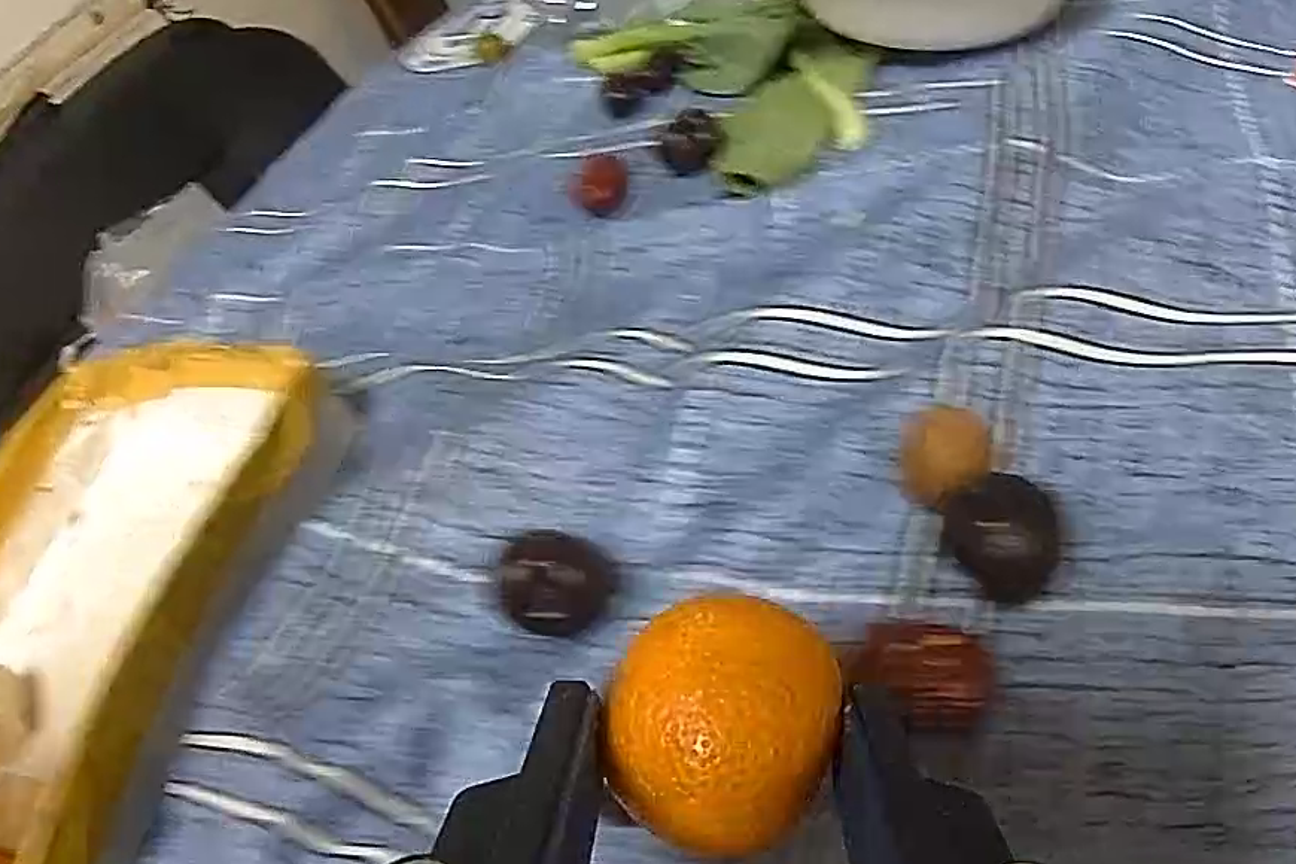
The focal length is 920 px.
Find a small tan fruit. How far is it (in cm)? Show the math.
Pixel: (943, 453)
Opposite edges: (899, 464), (994, 445)
Apparent size = sqrt((994 - 899)^2 + (464 - 445)^2) = 97 px
Physical size: about 2.1 cm
Distance from the camera = focal length * physical size / apparent size = 920 * 2.1 / 97 = 19.9 cm
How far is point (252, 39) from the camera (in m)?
1.179
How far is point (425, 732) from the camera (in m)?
0.204
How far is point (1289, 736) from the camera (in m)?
0.135
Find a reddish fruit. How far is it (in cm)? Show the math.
Pixel: (933, 674)
Opposite edges: (921, 725), (928, 622)
Apparent size = sqrt((928 - 921)^2 + (725 - 622)^2) = 103 px
Physical size: about 1.9 cm
Distance from the camera = focal length * physical size / apparent size = 920 * 1.9 / 103 = 17.0 cm
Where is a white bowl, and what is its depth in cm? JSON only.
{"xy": [933, 18], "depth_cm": 30.7}
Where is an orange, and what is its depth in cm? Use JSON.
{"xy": [724, 726], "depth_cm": 10.2}
